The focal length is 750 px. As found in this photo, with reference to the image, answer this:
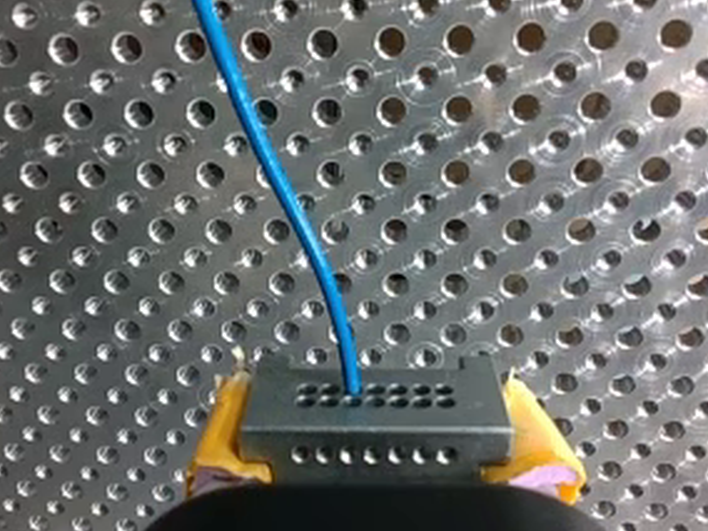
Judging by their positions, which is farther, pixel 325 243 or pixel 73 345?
pixel 73 345

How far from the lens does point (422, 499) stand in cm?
7.9

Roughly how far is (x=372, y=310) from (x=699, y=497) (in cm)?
14.8

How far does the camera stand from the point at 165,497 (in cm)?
31.8

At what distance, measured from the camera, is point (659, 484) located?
28.6 centimetres

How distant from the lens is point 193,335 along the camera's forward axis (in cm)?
27.7

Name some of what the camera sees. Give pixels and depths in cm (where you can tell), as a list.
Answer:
- blue cable (270,165)
- dark grey connector (375,412): 10.9 cm

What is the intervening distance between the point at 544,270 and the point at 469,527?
0.185m

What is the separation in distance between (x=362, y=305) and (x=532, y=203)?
0.225ft

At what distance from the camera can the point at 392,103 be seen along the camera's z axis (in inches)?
9.24

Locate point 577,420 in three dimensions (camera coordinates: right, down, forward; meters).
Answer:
(0.083, 0.058, 0.276)

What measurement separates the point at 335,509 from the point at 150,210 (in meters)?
0.195

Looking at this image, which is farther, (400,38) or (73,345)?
(73,345)

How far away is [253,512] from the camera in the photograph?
0.078 m

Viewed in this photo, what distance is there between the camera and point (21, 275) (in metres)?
0.273

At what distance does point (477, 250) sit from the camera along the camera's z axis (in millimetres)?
250

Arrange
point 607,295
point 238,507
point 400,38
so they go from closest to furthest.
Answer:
point 238,507
point 400,38
point 607,295

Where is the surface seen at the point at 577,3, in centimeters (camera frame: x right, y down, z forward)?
(6.3, -7.4, 21.5)
